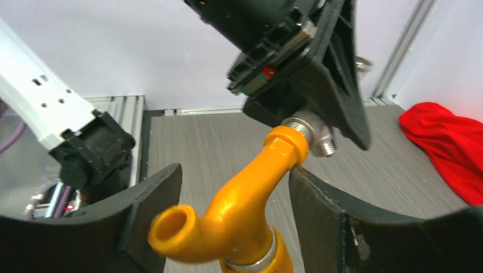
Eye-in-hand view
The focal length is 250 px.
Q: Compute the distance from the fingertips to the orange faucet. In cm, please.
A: About 5.1 centimeters.
